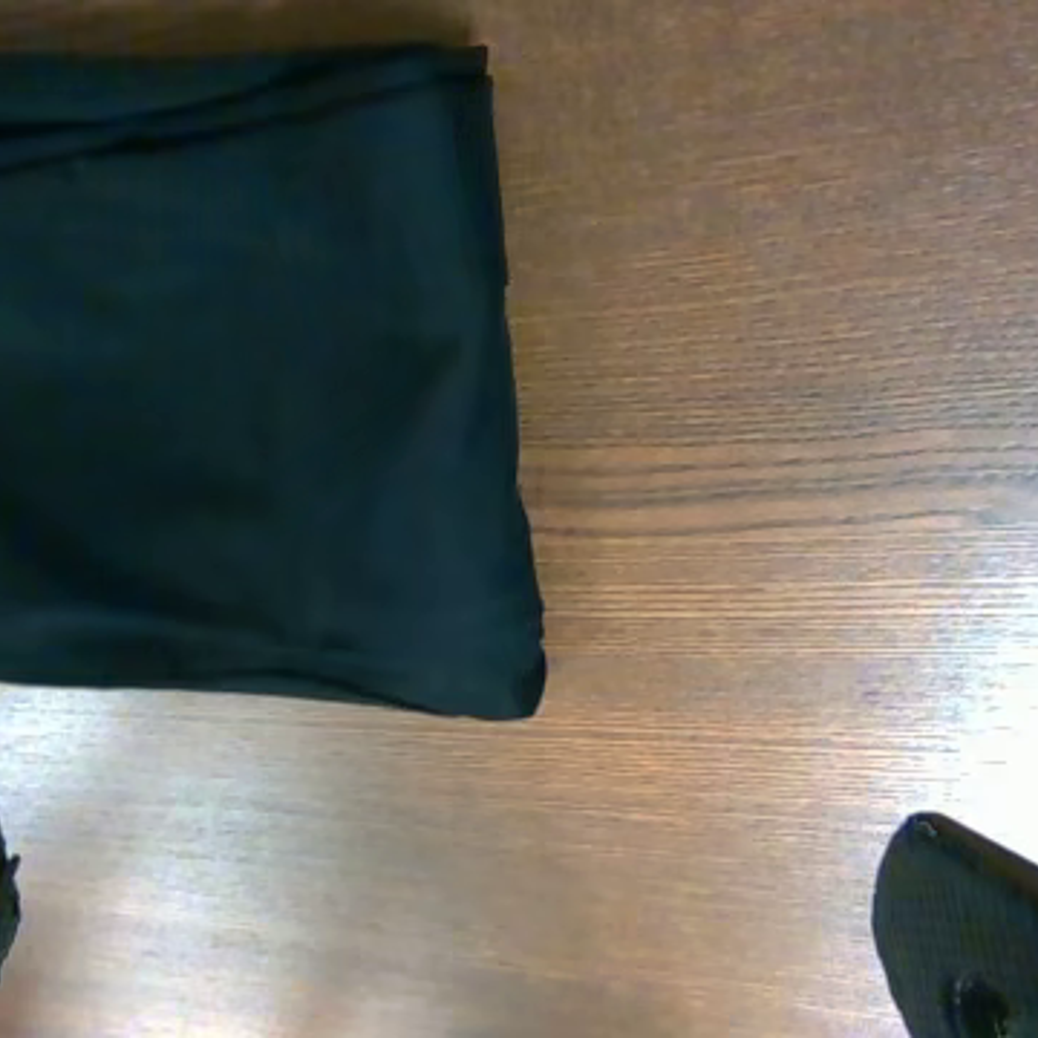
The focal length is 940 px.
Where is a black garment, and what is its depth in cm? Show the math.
Location: (136, 269)
Endpoints: (139, 60), (149, 686)
Size in the image = sqrt((149 - 139)^2 + (686 - 60)^2) = 626 px
Real size: about 21.0 cm
Distance = focal length * real size / size in the image = 940 * 21.0 / 626 = 31.5 cm
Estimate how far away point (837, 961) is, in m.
0.317
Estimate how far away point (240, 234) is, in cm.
28.3
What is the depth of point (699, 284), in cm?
26.1
